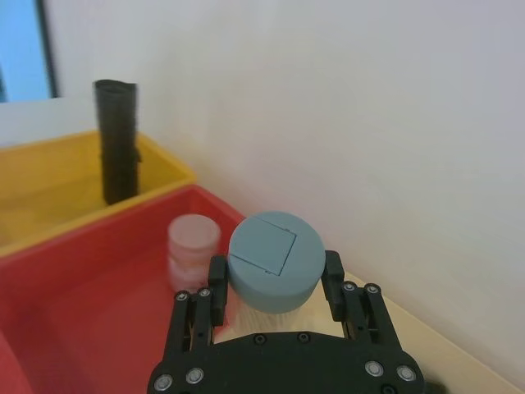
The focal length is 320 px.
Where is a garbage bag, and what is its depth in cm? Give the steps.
Location: (116, 140)
Endpoints: (100, 143), (135, 140)
Size in pixels = √((135 - 100)² + (143 - 140)²) = 35 px
Real size ≈ 3.8 cm
Distance = focal length × real size / size in pixels = 320 × 3.8 / 35 = 34.7 cm
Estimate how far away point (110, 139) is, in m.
0.360
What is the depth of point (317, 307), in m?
0.341
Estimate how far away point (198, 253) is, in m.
0.304
